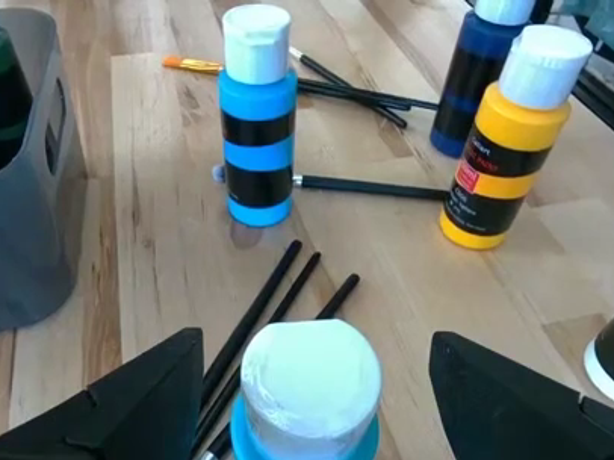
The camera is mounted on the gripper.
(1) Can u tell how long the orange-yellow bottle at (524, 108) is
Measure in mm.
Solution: 99 mm
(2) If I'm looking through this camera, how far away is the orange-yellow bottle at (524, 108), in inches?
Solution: 7.4 in
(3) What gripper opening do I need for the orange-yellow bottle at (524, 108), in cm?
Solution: 3.2 cm
